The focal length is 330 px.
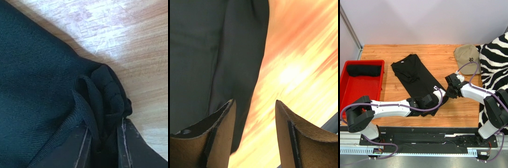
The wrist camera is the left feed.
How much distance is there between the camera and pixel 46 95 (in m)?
0.158

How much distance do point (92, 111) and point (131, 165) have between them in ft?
0.193

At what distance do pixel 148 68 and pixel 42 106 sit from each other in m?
0.056

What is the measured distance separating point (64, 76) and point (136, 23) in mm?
41

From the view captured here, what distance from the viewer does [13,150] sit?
18.1 centimetres

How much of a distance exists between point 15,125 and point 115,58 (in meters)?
0.066

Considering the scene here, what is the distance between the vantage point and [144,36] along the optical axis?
13.5 cm

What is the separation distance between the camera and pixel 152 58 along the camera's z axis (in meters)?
0.138

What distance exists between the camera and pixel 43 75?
6.09 inches

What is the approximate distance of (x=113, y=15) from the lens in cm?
13.5

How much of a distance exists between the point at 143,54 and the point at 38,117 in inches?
2.44

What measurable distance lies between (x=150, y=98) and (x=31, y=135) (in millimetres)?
66

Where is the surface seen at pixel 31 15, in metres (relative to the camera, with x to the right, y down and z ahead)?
(-0.023, -0.030, 0.147)

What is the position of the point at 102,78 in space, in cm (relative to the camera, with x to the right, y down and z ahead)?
(0.8, -0.2, 14.4)

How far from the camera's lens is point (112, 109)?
146mm

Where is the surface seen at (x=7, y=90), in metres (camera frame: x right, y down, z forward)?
(-0.037, 0.003, 0.162)

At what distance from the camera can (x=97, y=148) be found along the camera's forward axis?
136 millimetres

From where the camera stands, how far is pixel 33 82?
0.517ft
